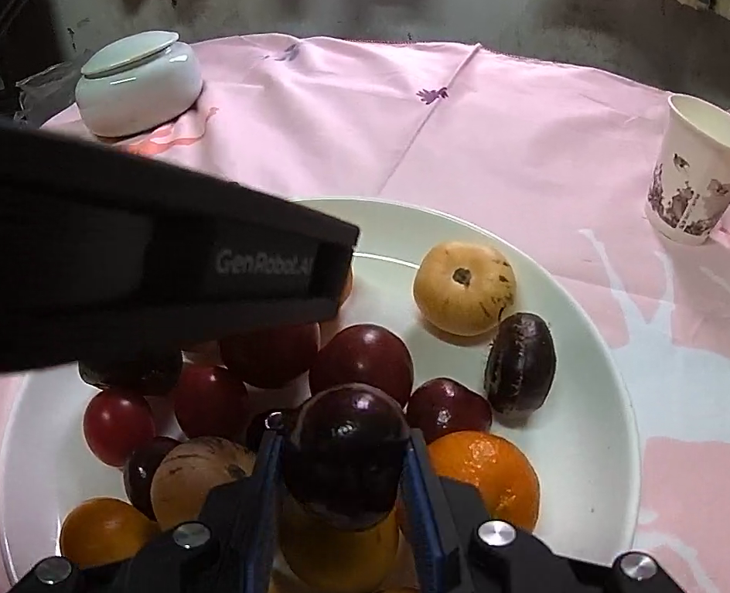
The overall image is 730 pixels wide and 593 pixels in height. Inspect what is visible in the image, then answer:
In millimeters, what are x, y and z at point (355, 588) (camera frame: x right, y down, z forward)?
(-2, 89, 125)

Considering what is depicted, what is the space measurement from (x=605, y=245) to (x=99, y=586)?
0.958 ft

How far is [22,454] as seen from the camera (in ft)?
0.506

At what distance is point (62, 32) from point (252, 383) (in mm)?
1694

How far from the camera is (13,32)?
1047 millimetres

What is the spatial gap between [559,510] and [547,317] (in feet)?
0.272

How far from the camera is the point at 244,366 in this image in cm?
17.5

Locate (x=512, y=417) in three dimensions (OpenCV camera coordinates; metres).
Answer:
(0.060, 0.048, 0.182)

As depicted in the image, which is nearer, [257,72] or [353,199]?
[353,199]

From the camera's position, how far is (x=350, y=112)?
39.5 centimetres

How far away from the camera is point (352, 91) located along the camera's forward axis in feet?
1.387

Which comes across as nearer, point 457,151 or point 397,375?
point 397,375

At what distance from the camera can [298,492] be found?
108 millimetres

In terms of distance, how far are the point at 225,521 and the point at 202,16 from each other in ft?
4.268

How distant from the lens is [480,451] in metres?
0.133

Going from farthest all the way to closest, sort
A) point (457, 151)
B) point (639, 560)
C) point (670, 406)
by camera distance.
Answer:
point (457, 151), point (670, 406), point (639, 560)

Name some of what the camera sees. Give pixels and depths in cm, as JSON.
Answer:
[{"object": "dark purple plum-like fruit", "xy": [349, 458], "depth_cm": 10.2}]

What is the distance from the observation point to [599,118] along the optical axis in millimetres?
376
